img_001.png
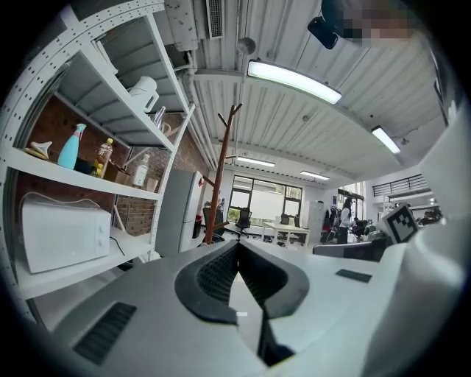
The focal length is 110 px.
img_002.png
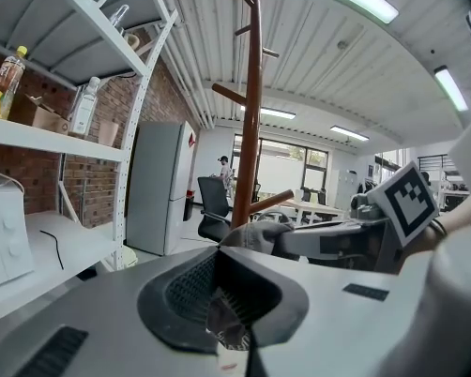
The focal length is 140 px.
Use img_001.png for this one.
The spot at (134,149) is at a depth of 1.0 metres.
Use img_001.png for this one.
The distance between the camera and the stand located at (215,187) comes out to 0.6 metres.
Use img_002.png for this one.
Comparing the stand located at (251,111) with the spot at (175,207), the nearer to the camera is the stand located at (251,111).
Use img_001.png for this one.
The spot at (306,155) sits 3.0 metres from the camera.
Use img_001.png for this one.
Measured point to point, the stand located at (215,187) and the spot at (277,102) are 2.0 metres apart.
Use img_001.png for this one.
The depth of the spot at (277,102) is 1.6 metres.
